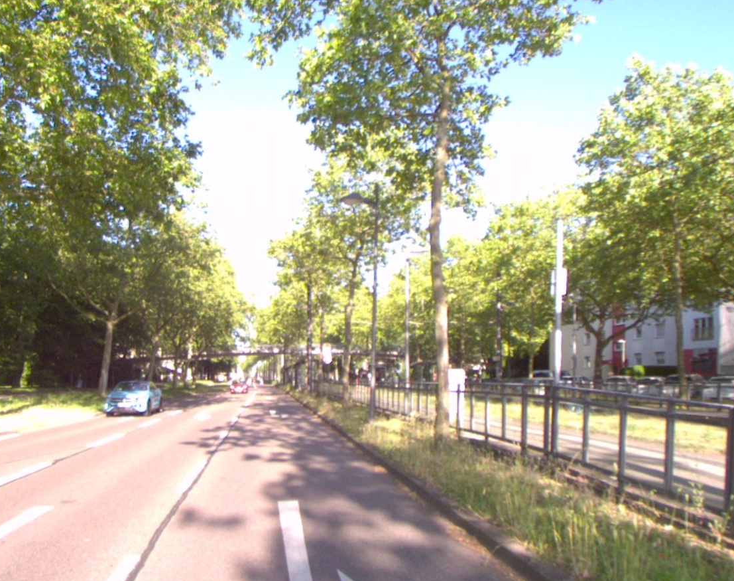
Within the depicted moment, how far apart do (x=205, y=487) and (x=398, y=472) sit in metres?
2.94

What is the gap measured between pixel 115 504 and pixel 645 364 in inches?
2426

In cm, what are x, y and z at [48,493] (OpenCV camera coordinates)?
(-484, 300, 806)

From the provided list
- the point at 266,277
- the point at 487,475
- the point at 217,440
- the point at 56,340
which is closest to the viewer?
the point at 487,475

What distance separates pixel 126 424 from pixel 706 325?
183ft

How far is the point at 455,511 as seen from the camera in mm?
6557

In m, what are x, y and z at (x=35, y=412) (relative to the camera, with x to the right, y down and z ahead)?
(-13.08, 4.65, 21.29)

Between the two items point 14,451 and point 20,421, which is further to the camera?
point 20,421

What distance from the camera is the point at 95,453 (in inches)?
493

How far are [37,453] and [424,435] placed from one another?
28.1 feet

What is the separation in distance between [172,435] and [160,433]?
0.97 m

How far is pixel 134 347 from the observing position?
70.7m

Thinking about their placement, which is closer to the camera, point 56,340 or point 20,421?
point 20,421

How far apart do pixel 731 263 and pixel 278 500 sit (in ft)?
108

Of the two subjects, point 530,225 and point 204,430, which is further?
point 530,225

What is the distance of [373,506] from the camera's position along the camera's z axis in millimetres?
7345

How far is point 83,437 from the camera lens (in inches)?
610

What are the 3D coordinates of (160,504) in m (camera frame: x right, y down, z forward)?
(-2.78, 2.83, 7.41)

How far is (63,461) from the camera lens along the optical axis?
11209mm

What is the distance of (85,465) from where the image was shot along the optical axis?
10.6 m

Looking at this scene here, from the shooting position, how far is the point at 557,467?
7.60 meters

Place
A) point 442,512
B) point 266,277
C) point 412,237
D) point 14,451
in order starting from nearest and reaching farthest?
point 442,512, point 14,451, point 412,237, point 266,277

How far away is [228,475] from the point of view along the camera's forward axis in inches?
379
